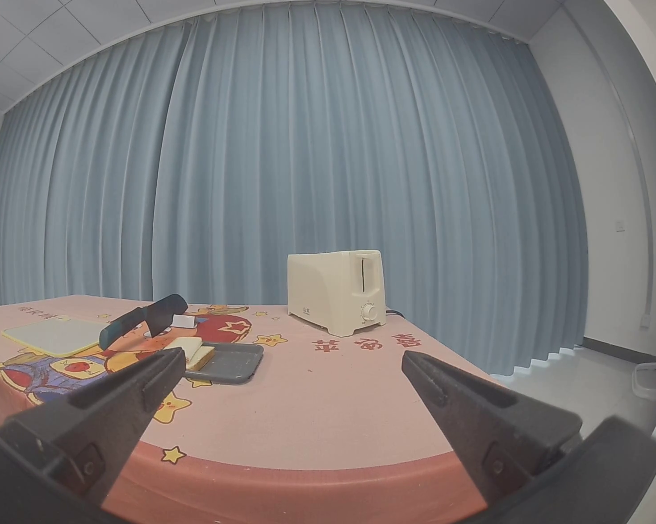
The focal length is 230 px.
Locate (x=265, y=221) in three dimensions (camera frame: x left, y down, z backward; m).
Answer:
(0.328, -0.209, -1.169)

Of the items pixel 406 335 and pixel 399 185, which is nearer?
pixel 406 335

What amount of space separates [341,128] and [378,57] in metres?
0.663

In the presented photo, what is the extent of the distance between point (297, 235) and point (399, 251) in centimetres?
55.3

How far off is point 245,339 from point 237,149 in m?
1.129

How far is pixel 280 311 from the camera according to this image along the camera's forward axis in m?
0.627

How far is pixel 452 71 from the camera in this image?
125.1 cm

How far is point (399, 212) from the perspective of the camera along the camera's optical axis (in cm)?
123.8

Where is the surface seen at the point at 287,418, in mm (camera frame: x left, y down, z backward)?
(35, 156, -205)

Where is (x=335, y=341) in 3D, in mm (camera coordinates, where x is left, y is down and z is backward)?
(-15, 144, -411)

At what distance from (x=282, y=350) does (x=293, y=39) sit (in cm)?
184.7

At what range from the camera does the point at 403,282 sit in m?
1.253

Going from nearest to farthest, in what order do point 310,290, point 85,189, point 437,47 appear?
point 310,290 → point 85,189 → point 437,47

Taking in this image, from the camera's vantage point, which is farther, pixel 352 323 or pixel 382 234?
pixel 382 234

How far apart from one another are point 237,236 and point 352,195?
2.155 feet

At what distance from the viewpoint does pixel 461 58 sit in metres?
1.257

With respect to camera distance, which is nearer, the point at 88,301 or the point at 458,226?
the point at 88,301

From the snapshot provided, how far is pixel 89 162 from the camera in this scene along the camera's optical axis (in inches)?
40.54

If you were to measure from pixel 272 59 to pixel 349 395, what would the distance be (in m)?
1.765

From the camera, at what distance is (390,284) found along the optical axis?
1.255m

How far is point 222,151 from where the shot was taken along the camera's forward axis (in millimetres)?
1123

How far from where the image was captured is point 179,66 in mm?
1063

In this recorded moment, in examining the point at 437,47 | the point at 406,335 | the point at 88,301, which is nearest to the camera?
the point at 406,335
